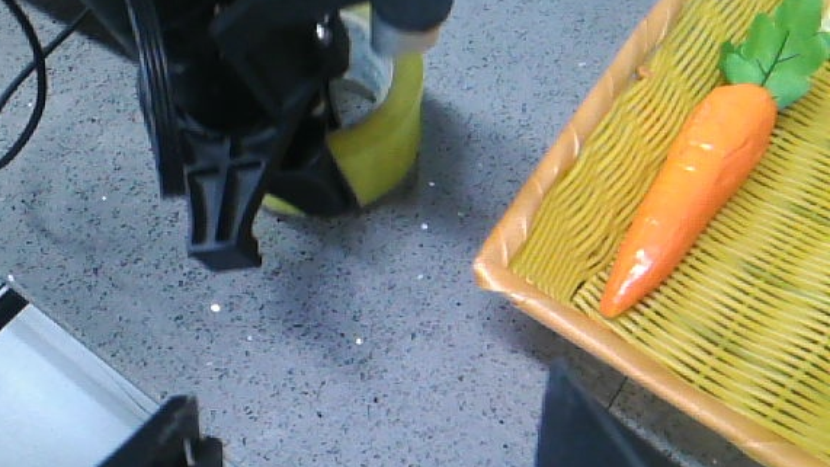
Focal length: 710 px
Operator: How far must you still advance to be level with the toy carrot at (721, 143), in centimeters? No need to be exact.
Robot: 24 cm
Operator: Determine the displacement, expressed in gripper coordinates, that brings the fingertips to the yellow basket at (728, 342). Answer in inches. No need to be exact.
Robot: 6 in to the right; 3 in down; 7 in forward
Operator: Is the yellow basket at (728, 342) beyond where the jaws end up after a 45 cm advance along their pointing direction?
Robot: nope
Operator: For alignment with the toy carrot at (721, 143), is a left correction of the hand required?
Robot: nope
